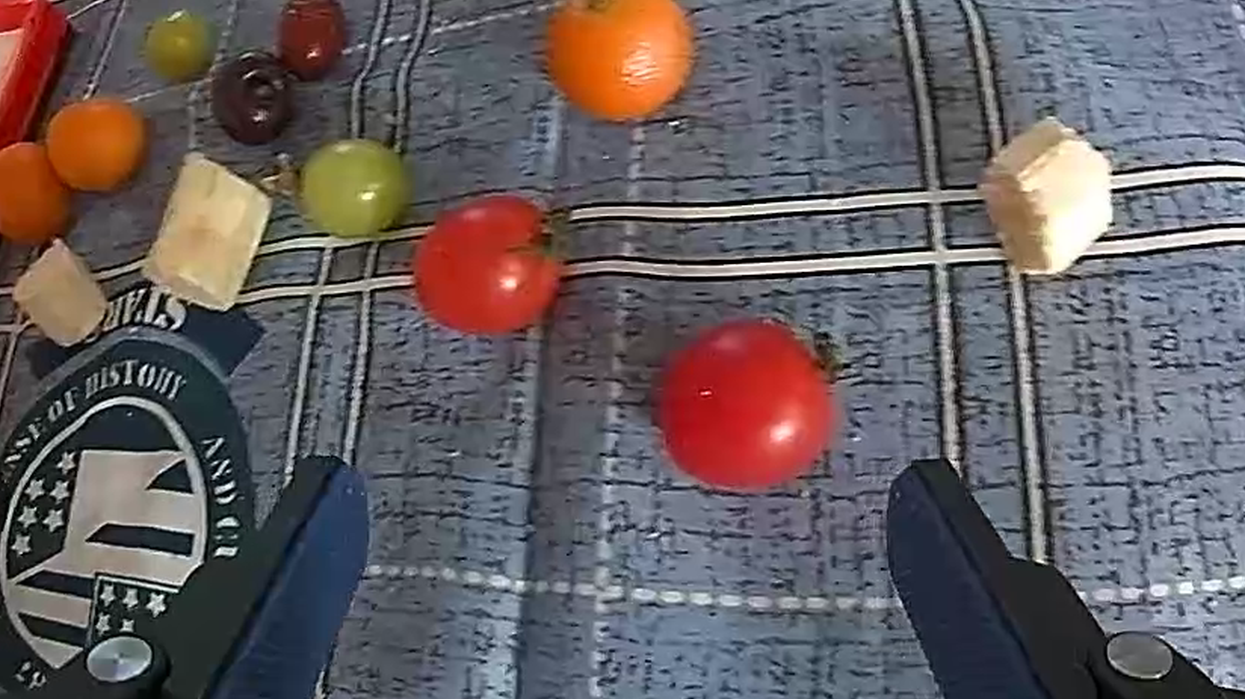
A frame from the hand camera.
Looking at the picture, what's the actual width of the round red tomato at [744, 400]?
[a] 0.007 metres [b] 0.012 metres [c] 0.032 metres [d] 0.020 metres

[c]

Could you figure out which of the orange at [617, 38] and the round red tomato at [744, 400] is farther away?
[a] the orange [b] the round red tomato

[a]

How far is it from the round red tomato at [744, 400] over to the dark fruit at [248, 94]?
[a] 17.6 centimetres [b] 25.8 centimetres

[a]

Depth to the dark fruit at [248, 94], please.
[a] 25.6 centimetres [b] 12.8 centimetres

[a]

